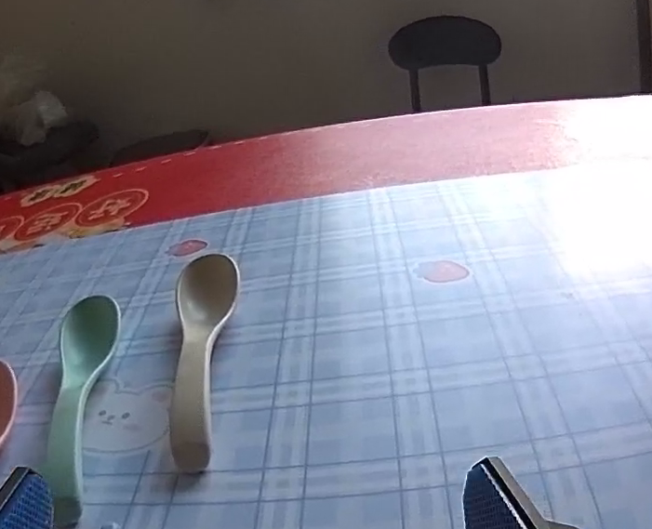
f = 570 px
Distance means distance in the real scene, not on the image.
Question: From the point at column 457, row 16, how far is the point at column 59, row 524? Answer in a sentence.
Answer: The segment joining the point at column 457, row 16 and the point at column 59, row 524 has a length of 1.288m.

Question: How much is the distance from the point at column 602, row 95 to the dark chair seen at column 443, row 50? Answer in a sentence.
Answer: The vector from the point at column 602, row 95 to the dark chair seen at column 443, row 50 has a length of 0.448m.

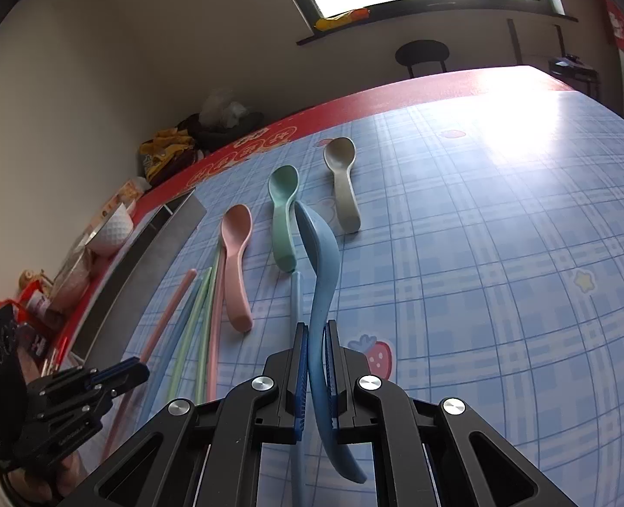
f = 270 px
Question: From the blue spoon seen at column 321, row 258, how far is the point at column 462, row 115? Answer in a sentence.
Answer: The segment joining the blue spoon seen at column 321, row 258 and the point at column 462, row 115 has a length of 0.293m.

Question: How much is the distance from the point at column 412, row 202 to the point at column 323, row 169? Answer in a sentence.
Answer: The vector from the point at column 412, row 202 to the point at column 323, row 169 has a length of 0.133m.

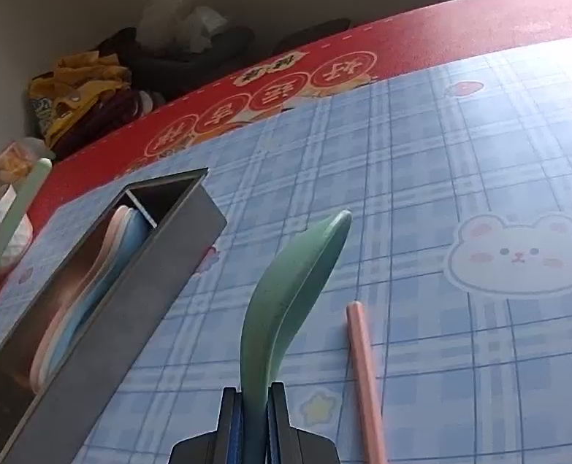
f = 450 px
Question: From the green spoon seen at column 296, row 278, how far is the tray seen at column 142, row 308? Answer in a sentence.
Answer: The segment joining the green spoon seen at column 296, row 278 and the tray seen at column 142, row 308 has a length of 0.157m.

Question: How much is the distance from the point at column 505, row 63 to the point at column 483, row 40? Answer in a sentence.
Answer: The vector from the point at column 505, row 63 to the point at column 483, row 40 has a length of 0.063m.

